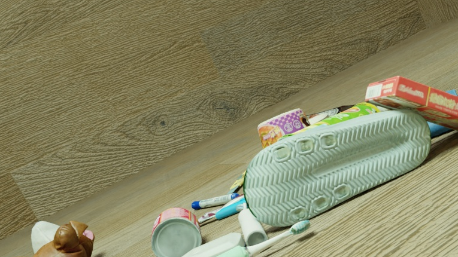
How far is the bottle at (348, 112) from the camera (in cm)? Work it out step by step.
Endpoints: (307, 124), (383, 106)
Real span ≈ 16.3 cm
Span in the image = √((383 - 307)² + (124 - 106)²) = 78 px
Focal length ≈ 550 px
Depth = focal length × real span / span in the image = 550 × 16.3 / 78 = 114.9 cm
